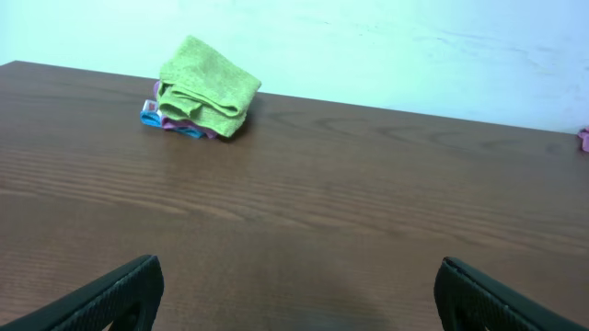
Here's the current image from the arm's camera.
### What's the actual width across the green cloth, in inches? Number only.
5.1

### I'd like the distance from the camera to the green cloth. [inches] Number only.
16.1

